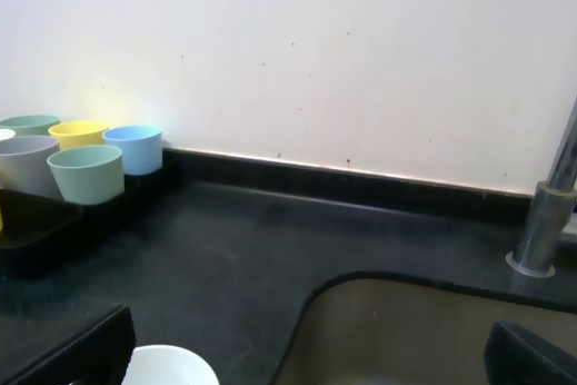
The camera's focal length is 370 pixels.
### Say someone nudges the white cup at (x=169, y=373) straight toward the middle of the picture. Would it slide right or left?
right

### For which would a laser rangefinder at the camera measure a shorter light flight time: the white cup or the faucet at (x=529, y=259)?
the white cup

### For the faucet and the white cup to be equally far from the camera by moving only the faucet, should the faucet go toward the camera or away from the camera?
toward the camera

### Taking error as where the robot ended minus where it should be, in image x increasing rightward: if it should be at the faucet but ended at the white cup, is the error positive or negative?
negative

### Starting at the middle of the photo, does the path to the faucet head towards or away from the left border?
away from

